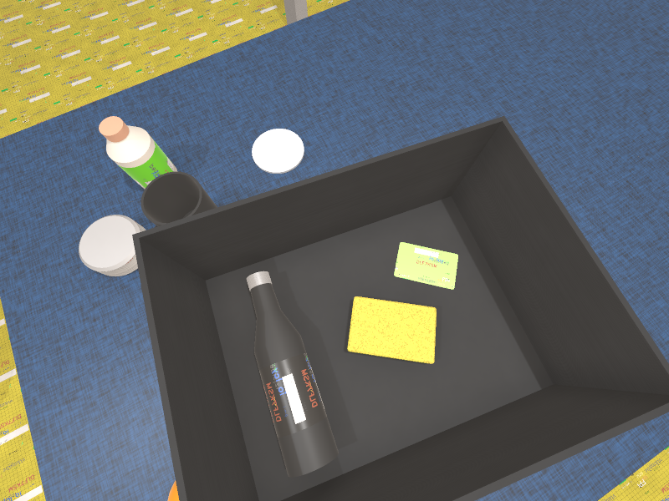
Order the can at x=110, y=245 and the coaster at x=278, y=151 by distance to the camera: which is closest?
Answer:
the can
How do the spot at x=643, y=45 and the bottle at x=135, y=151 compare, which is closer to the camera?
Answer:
the bottle at x=135, y=151
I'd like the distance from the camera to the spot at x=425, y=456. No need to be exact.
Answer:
roughly 14 inches
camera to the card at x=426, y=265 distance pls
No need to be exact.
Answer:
roughly 19 inches
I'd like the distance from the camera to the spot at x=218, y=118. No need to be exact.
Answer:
roughly 22 inches
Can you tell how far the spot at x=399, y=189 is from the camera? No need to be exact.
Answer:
roughly 17 inches
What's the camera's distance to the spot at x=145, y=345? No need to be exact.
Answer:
roughly 17 inches
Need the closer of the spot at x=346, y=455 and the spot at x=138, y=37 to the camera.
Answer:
the spot at x=346, y=455
